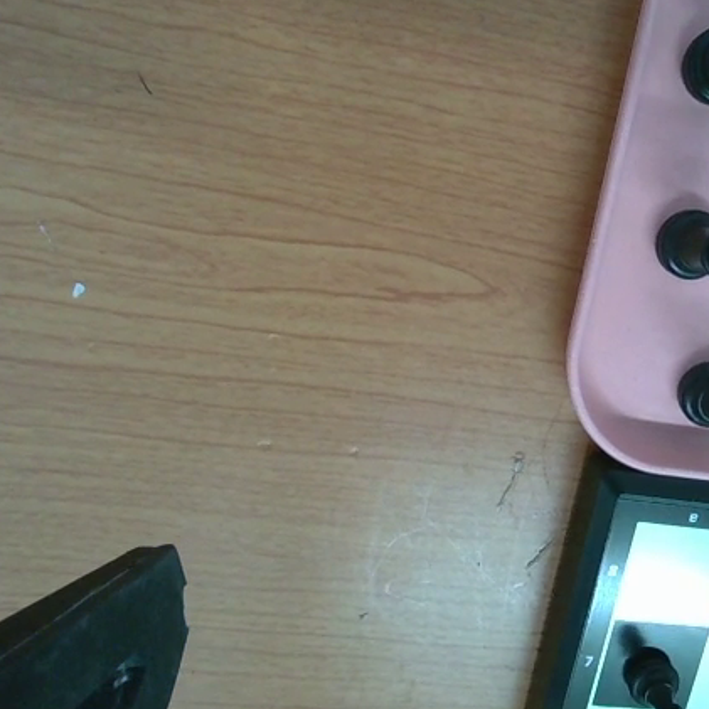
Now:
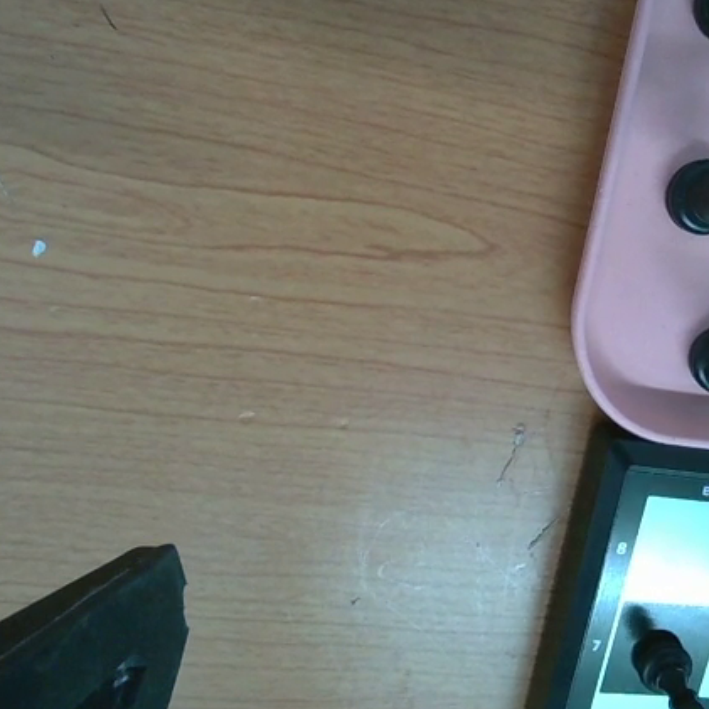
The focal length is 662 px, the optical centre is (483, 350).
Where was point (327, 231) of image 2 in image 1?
[341, 275]
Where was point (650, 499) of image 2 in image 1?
[640, 525]
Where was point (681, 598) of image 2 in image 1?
[669, 618]
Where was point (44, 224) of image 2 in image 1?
[83, 269]
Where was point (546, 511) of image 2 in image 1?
[543, 533]
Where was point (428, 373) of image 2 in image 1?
[433, 404]
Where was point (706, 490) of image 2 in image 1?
[693, 517]
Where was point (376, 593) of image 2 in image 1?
[383, 608]
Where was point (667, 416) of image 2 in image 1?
[656, 448]
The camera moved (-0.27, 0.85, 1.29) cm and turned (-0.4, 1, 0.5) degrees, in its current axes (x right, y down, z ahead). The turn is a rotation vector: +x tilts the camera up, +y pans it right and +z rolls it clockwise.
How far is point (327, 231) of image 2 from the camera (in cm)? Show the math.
Same point in image 1: (341, 275)
Lens distortion: small
With the camera's turn undone = (341, 275) rotated by (0.4, -1, -0.5) degrees = (328, 271)
Parallax in y = 271 - 231 = 40 px
Pixels from centre = 271 - 350 = -79 px
Depth = (focal length * move down - pixels from centre * move ahead) / parallax = (662 * 0.85 - (-79) * 1.29) / 40 = (562.7 - (-101.91)) / 40 = 664.61 / 40 = 16.6 cm
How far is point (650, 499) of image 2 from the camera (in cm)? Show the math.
Same point in image 1: (640, 525)
Lens distortion: small
With the camera's turn undone = (640, 525) rotated by (0.4, -1, -0.5) degrees = (629, 518)
Parallax in x = 629 - 650 = -21 px
Pixels from centre = 629 - 483 = 146 px
Depth = (focal length * move right - pixels from centre * move ahead) / parallax = (662 * (-0.27) - 146 * 1.29) / (-21) = (-178.74 - 188.34) / (-21) = -367.08 / (-21) = 17.5 cm
